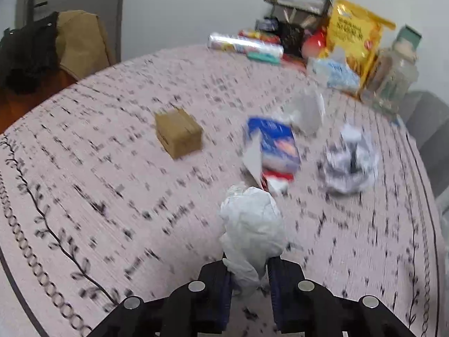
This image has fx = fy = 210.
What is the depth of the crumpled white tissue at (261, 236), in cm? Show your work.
Actual size ≈ 3.3 cm
Edges: (220, 244), (285, 232)
Apparent size = √((285 − 220)² + (244 − 232)²) = 66 px
Depth = focal length × actual size / apparent size = 210 × 3.3 / 66 = 10.5 cm
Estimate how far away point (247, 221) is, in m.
0.10
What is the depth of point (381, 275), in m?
0.16
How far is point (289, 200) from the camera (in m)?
0.19
